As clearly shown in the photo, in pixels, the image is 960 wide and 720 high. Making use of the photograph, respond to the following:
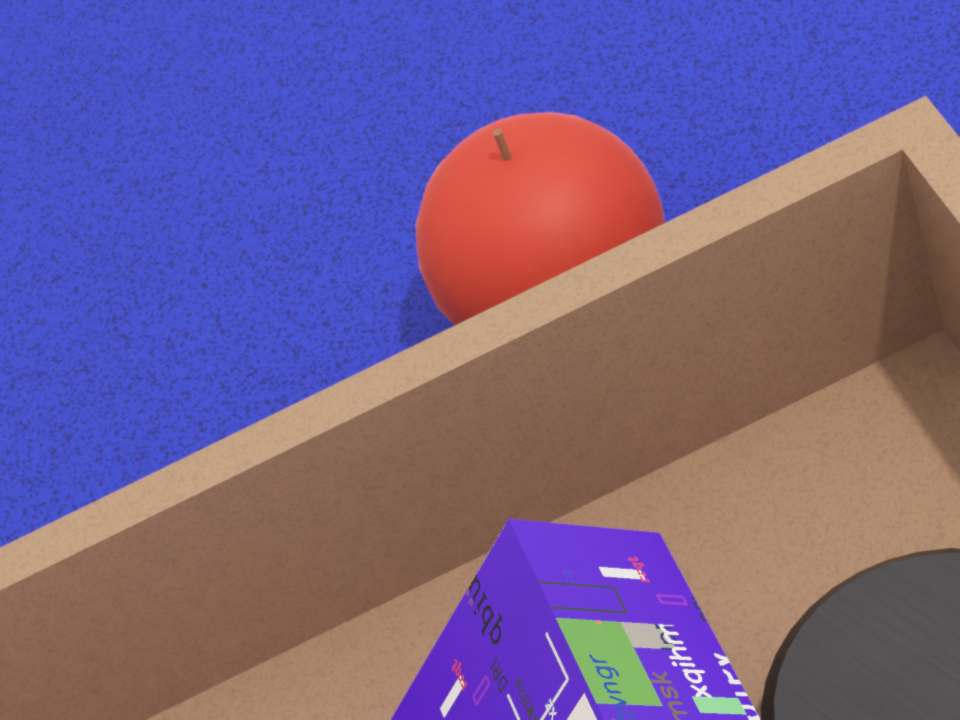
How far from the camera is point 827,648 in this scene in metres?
0.517

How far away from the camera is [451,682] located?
0.505m

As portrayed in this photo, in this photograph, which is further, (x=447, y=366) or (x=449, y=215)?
(x=449, y=215)

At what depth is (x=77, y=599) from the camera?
1.860ft

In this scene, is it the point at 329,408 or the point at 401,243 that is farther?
the point at 401,243

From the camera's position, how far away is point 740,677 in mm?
560

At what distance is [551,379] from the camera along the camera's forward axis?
0.571 m

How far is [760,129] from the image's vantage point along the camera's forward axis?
2.243 ft

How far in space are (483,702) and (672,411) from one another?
130mm

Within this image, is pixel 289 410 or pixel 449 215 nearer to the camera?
pixel 289 410

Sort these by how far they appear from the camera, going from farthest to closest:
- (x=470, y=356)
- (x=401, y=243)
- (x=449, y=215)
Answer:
(x=401, y=243) → (x=449, y=215) → (x=470, y=356)

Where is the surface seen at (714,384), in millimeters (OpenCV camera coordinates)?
(63, 7, 593)

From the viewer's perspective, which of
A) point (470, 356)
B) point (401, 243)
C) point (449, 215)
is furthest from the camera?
point (401, 243)

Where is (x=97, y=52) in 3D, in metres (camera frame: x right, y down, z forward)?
(-0.139, -0.112, 0.810)

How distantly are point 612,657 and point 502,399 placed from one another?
11.5cm

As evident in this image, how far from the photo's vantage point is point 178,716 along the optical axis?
23.83 inches

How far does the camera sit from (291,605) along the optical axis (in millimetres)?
596

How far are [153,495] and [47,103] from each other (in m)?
0.281

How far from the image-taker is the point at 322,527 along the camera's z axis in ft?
1.901

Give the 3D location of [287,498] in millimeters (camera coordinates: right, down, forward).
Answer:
(-49, 35, 568)

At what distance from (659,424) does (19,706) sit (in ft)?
0.609

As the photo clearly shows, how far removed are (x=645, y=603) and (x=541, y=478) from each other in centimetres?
11.0

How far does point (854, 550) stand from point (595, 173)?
124 millimetres
